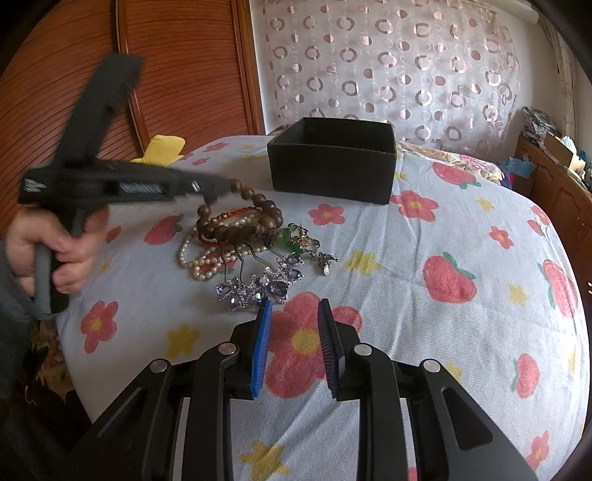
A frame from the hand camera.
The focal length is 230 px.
Question: Taking 10 cm as the threshold, is the spot at (444, 200) beyond it from the camera?
Answer: Yes

Question: distance camera the wooden headboard located at (166, 74)
Answer: 61.0 cm

Question: Check whether the spot at (463, 311) lies at a greater depth than the spot at (113, 176).
Answer: Yes

Question: Which one is deeper in the image, the spot at (404, 121) or the spot at (201, 161)?
Answer: The spot at (404, 121)

Question: Say the depth of the spot at (347, 276).
Answer: 15.8 cm

Question: How far does the camera sit from the spot at (383, 135)?
Answer: 26.1 cm

